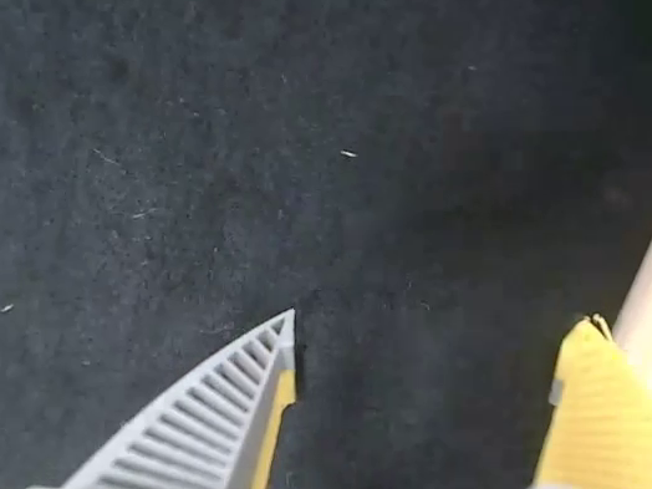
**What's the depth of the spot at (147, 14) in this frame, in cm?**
About 15 centimeters

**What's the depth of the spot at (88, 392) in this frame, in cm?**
About 18 centimeters

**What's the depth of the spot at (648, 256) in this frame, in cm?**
About 16 centimeters

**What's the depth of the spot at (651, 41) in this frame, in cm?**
About 15 centimeters

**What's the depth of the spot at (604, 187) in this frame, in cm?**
About 16 centimeters

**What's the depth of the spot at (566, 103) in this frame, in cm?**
About 15 centimeters

